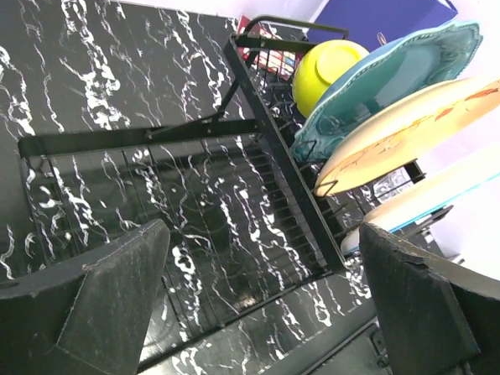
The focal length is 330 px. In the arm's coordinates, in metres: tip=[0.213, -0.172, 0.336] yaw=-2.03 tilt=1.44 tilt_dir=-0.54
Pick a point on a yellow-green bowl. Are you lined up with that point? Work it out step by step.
Yellow-green bowl: at (325, 64)
Spot straight below the gripper: (136, 324)
Error right in the image ≈ 0.106 m
Error up in the image ≈ 0.246 m
Image right, in the arm's axes = (cos(yaw), sin(yaw)) = (cos(-2.03), sin(-2.03)) = (-0.443, -0.896)
Image up, in the arm's axes = (-sin(yaw), cos(yaw)) = (0.896, -0.443)
Move = error right · image right + error up · image up = 0.106 · (-0.443, -0.896) + 0.246 · (0.896, -0.443) = (0.173, -0.204) m
Goal = tip + move = (0.213, -0.172) + (0.173, -0.204) = (0.386, -0.376) m
Length of the move = √(0.173² + (-0.204)²) = 0.267 m
Lined up (within 0.02 m)? 0.267 ≥ 0.02, so no
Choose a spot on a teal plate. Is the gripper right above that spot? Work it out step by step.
Teal plate: at (422, 59)
Spot straight below the gripper: (136, 324)
Error right in the image ≈ 0.161 m
Error up in the image ≈ 0.205 m
Image right, in the arm's axes = (cos(yaw), sin(yaw)) = (cos(-2.03), sin(-2.03)) = (-0.443, -0.896)
Image up, in the arm's axes = (-sin(yaw), cos(yaw)) = (0.896, -0.443)
Move = error right · image right + error up · image up = 0.161 · (-0.443, -0.896) + 0.205 · (0.896, -0.443) = (0.112, -0.235) m
Goal = tip + move = (0.213, -0.172) + (0.112, -0.235) = (0.325, -0.407) m
Length of the move = √(0.112² + (-0.235)²) = 0.260 m
Lined up (within 0.02 m)? 0.260 ≥ 0.02, so no
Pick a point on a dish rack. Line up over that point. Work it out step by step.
Dish rack: at (219, 175)
Spot straight below the gripper: (136, 324)
Error right in the image ≈ 0.086 m
Error up in the image ≈ 0.244 m
Image right, in the arm's axes = (cos(yaw), sin(yaw)) = (cos(-2.03), sin(-2.03)) = (-0.443, -0.896)
Image up, in the arm's axes = (-sin(yaw), cos(yaw)) = (0.896, -0.443)
Move = error right · image right + error up · image up = 0.086 · (-0.443, -0.896) + 0.244 · (0.896, -0.443) = (0.181, -0.185) m
Goal = tip + move = (0.213, -0.172) + (0.181, -0.185) = (0.394, -0.357) m
Length of the move = √(0.181² + (-0.185)²) = 0.259 m
Lined up already (within 0.02 m)? 0.259 ≥ 0.02, so no
